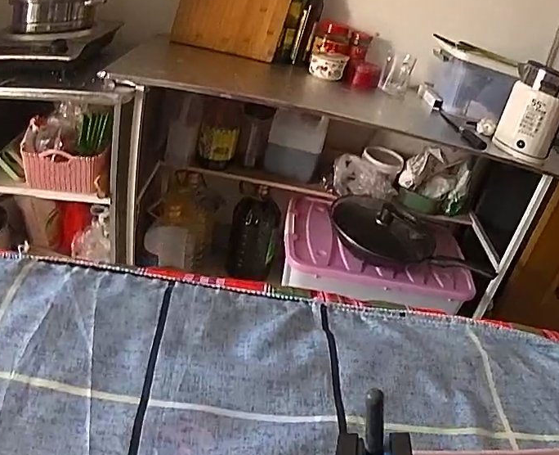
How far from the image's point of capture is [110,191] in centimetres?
119.0

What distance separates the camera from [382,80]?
1.39 meters

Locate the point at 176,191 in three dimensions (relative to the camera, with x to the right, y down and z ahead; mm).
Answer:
(-318, -117, 1535)

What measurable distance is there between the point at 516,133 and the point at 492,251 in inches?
15.63

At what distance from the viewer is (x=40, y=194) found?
1.18 metres

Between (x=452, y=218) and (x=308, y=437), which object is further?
(x=452, y=218)

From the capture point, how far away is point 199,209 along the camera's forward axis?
5.068 feet

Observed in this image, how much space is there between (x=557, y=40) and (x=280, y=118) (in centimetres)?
92.6

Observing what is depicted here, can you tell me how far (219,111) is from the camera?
4.688 ft

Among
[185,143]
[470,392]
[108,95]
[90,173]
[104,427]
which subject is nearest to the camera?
[104,427]

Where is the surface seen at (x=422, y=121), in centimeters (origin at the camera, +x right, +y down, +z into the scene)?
(34.6, -27.2, 120.4)

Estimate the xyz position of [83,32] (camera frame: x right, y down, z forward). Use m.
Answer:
(-0.504, -0.500, 1.134)

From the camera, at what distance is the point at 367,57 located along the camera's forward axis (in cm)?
144.3

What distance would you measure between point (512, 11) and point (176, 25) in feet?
3.29

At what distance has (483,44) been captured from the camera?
1410mm

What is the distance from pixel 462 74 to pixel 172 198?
2.928 feet

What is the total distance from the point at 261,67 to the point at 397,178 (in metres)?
0.54

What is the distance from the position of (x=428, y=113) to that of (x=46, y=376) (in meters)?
1.16

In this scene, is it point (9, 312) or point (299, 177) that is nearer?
point (9, 312)

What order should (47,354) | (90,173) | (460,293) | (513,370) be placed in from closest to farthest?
(47,354) → (513,370) → (90,173) → (460,293)

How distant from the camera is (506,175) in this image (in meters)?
1.45

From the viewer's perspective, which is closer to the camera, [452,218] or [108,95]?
[108,95]

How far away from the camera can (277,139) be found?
1.46 metres
